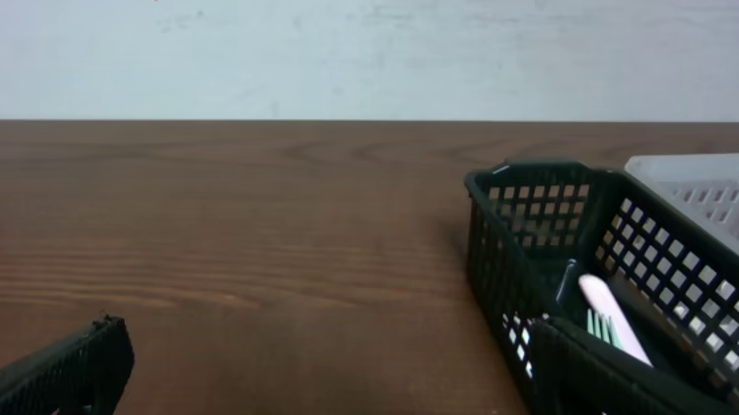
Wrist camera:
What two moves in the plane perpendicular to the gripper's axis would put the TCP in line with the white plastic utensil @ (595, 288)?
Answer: Right by 20.1cm; down by 13.5cm.
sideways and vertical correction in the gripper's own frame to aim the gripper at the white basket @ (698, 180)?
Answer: Right by 30.0cm; down by 7.4cm.
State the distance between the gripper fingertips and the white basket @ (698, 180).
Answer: 39.1cm.
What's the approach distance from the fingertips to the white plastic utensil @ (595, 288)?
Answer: 18.2cm.
